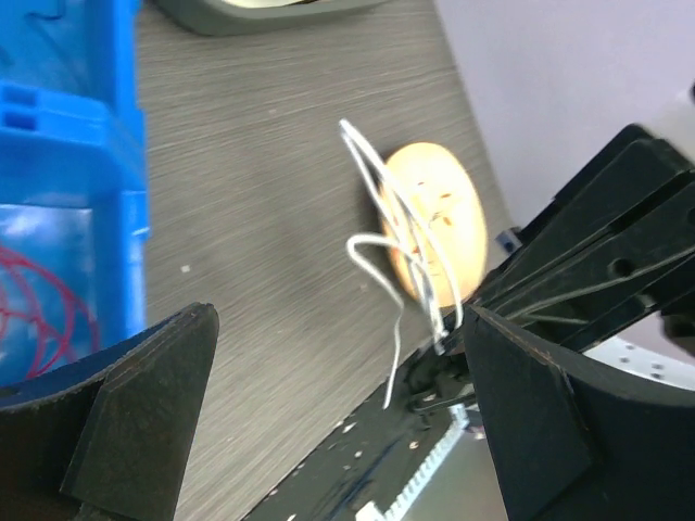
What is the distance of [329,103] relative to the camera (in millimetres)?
447

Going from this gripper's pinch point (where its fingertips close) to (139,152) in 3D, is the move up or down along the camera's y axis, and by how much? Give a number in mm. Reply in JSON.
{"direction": "up", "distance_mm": 82}

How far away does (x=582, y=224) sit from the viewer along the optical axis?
0.606 ft

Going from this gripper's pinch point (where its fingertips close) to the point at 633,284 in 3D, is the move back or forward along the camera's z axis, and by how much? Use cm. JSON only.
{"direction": "forward", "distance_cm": 3.9}

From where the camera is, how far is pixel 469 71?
662 millimetres

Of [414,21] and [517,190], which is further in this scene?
[517,190]

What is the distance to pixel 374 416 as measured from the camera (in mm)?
425

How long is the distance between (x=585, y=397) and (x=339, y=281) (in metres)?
0.351

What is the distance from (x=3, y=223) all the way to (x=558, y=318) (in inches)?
12.24

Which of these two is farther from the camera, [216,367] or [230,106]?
[230,106]

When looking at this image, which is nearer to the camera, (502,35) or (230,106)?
(230,106)

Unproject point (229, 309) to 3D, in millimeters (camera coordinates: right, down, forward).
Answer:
(-95, 38, 340)

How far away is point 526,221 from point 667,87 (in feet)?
0.850

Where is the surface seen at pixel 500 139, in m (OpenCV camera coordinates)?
(0.242, -0.197, 0.678)

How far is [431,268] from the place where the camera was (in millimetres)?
506

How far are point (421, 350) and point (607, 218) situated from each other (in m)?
0.334

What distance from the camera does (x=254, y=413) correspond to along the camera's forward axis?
0.342 meters

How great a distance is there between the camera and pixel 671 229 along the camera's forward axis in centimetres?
16.9

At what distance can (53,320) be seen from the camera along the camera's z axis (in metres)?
0.258

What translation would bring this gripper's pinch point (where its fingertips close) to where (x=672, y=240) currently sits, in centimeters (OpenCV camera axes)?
(13.3, -2.7, 1.9)

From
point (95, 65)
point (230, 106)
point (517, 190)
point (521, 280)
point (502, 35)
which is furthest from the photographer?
point (517, 190)

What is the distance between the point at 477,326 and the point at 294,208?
11.36 inches

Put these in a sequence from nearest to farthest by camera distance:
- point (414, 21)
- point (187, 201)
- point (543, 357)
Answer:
point (543, 357)
point (187, 201)
point (414, 21)

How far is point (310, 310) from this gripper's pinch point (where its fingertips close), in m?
0.247

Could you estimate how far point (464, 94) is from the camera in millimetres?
643

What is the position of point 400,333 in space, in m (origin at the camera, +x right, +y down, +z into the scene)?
(0.057, 0.078, 0.469)

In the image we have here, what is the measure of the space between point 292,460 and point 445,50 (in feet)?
1.906
